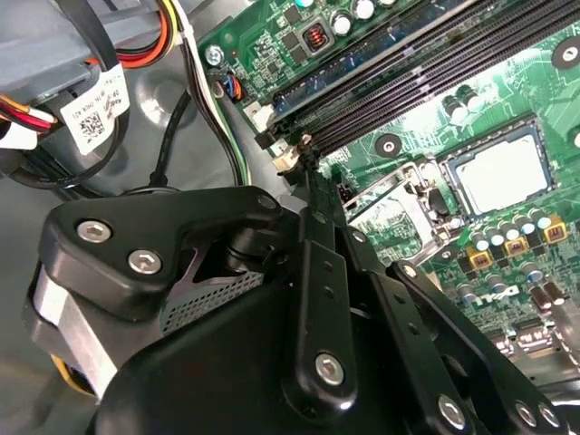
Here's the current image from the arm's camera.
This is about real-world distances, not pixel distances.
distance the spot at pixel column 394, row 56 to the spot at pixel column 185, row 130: 0.104 m.
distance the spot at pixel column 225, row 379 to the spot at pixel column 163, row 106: 0.148 m.
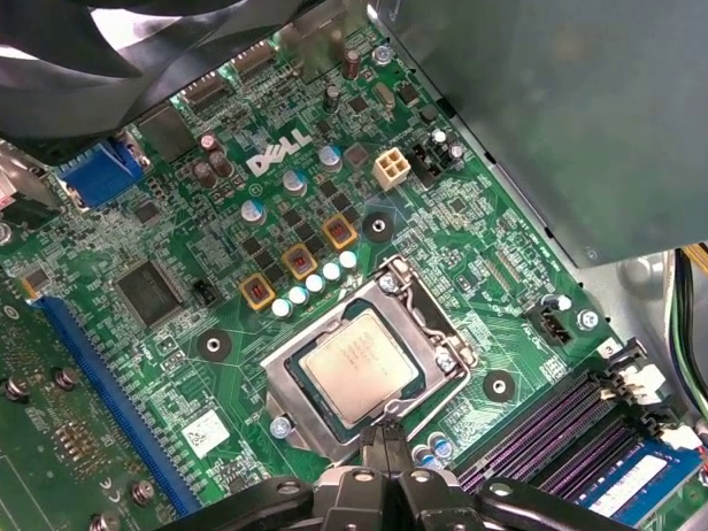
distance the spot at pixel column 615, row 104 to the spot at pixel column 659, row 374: 0.096 m.
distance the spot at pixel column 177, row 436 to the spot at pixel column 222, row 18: 0.137 m.
